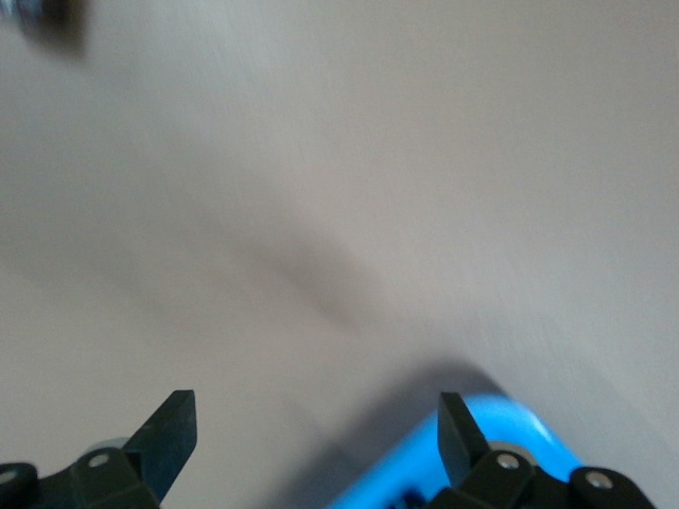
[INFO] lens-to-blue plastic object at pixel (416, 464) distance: 228mm
